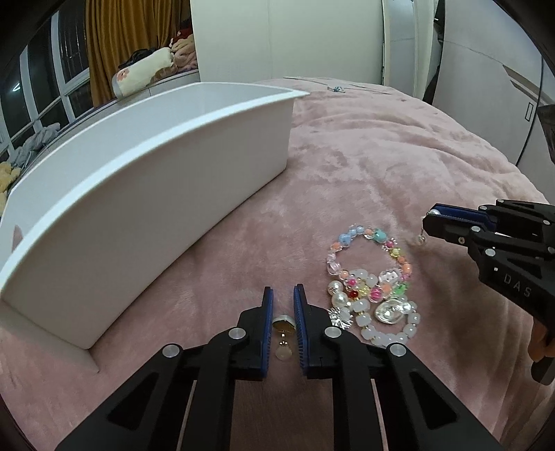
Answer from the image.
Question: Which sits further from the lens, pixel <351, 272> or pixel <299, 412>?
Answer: pixel <351, 272>

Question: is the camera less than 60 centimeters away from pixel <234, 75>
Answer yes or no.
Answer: no

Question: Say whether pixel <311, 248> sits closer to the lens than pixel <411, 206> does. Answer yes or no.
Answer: yes

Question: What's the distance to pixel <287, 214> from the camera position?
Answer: 19.0 centimeters

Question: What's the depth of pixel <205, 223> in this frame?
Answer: 16.8 centimeters

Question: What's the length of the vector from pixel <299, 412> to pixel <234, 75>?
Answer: 127.4 centimeters

